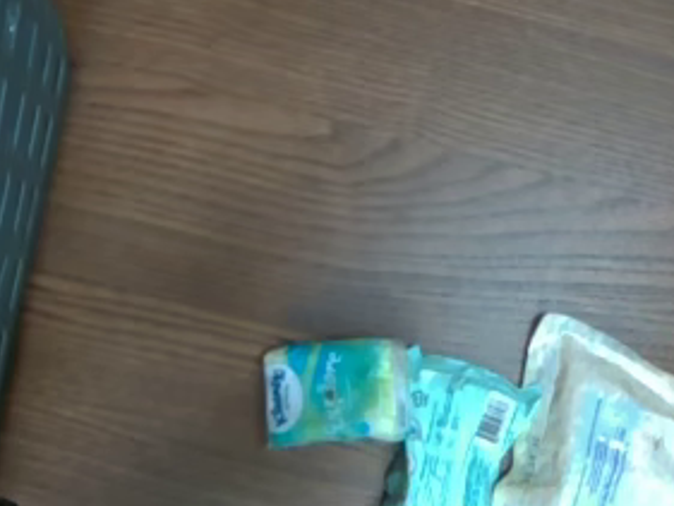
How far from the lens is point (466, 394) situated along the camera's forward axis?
422mm

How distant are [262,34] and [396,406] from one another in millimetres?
228

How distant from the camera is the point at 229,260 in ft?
1.493

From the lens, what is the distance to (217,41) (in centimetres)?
46.6

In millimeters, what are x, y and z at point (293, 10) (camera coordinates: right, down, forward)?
(-23, -141, 466)

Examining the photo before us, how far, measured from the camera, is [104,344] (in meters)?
0.454

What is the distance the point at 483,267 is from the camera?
1.472 feet

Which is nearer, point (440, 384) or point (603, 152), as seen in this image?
point (440, 384)

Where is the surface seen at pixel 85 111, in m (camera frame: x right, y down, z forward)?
(-0.139, -0.080, 0.465)

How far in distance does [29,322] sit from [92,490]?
9.9cm

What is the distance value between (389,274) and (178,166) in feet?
0.442

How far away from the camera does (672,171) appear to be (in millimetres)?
449

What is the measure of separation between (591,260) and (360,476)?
7.22 inches

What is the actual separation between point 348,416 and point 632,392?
0.524 feet

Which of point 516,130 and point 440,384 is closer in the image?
point 440,384

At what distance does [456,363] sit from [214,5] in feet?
0.819

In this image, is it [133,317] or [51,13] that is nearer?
[51,13]

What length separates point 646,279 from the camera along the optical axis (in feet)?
1.458

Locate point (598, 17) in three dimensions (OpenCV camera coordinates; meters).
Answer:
(0.159, -0.143, 0.459)

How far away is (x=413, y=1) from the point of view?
0.464 meters

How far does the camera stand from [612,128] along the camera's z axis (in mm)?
453
